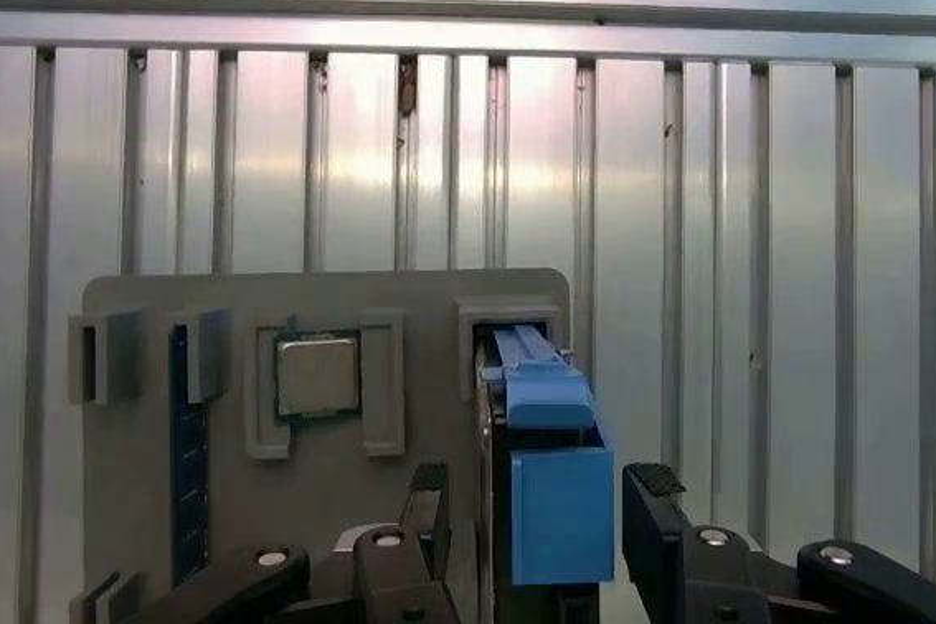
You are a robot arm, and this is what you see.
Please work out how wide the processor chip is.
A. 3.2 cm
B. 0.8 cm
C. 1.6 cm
A
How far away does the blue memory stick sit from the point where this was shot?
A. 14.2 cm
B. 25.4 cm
B
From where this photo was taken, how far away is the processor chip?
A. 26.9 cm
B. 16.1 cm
A
